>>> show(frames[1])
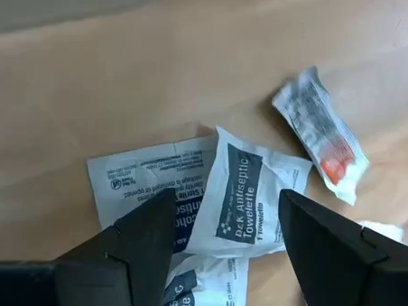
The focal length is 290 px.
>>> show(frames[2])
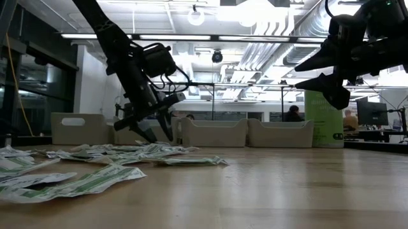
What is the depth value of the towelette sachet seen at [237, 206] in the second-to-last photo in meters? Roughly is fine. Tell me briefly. Close to 0.12 meters.
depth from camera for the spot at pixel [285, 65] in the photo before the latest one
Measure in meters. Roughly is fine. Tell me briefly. Maybe 0.13 meters.
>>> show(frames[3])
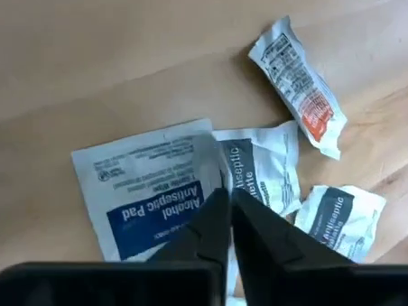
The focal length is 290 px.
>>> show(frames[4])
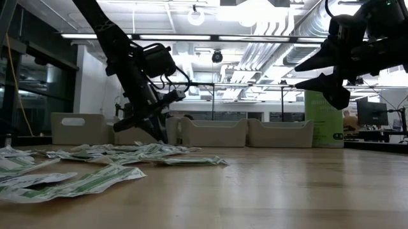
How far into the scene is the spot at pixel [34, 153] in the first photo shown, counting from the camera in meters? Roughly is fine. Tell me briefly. 0.09 meters, roughly.
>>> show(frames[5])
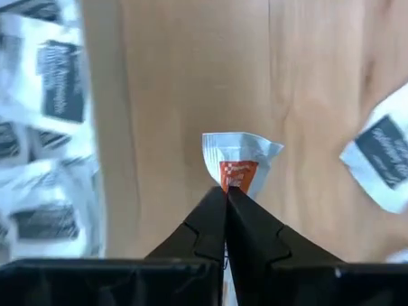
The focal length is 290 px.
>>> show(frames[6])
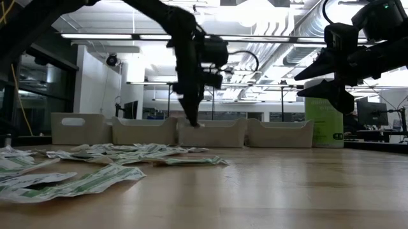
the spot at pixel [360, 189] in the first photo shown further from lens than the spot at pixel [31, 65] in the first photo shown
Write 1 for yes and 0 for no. 1
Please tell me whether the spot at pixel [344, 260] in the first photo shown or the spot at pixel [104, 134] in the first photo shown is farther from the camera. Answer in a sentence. The spot at pixel [104, 134] in the first photo shown, it's more distant.
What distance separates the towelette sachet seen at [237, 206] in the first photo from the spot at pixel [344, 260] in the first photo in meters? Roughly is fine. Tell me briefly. ~0.05 meters
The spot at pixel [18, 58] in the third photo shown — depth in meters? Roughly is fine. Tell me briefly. 0.08 meters or so.
